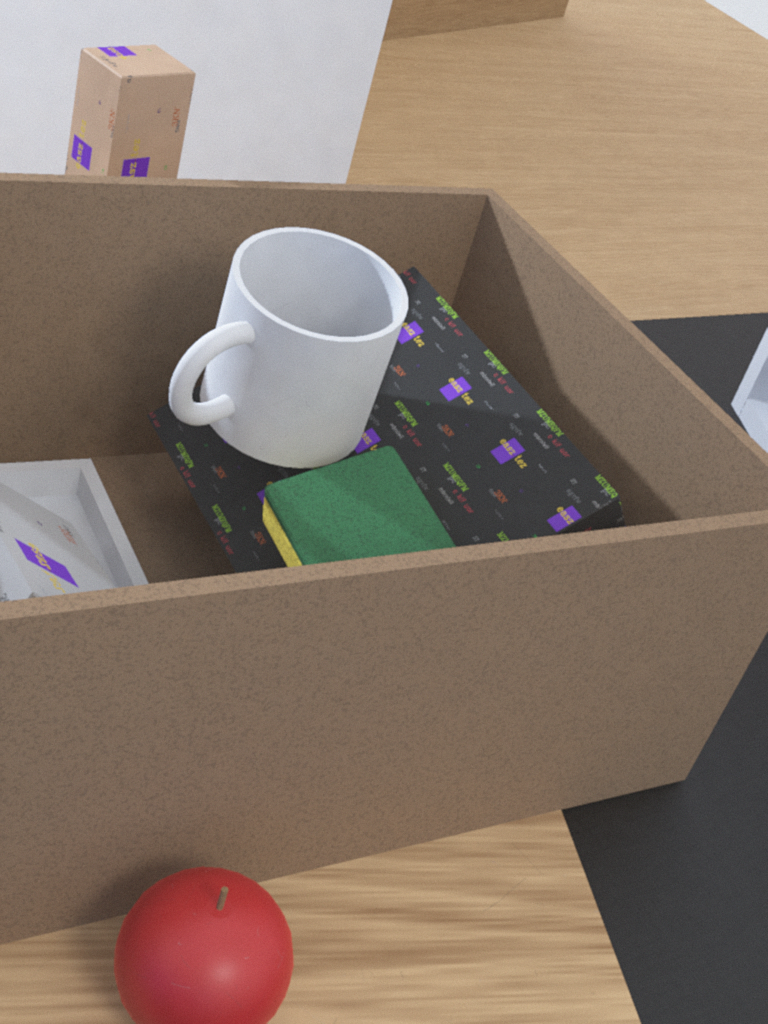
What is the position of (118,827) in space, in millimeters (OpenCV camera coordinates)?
(-98, 117, 518)

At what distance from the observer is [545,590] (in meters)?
0.544

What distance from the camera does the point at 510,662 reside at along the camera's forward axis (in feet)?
1.853

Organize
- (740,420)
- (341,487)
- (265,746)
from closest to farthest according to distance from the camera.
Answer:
(265,746) → (341,487) → (740,420)

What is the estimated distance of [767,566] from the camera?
0.607m

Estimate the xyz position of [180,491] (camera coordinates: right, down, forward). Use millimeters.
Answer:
(-113, -11, 779)

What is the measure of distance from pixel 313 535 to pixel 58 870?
17.4 centimetres

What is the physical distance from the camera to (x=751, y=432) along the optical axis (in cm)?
100.8

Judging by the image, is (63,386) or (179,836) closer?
(179,836)

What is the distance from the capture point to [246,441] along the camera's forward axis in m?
0.641

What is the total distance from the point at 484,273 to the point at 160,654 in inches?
15.80

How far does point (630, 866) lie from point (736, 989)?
0.071m

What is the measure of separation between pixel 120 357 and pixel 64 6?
4.917ft

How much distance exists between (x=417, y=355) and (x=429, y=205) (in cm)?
11.7

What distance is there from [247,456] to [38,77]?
1.608m

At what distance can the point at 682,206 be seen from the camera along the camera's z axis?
4052 mm

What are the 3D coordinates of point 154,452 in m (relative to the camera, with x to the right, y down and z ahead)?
(-0.131, -0.034, 0.801)

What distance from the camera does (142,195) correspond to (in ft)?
2.272

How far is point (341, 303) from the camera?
26.45 inches

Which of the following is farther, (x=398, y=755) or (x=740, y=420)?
(x=740, y=420)

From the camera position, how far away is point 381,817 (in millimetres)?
595

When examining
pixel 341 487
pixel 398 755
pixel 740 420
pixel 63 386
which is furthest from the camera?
pixel 740 420
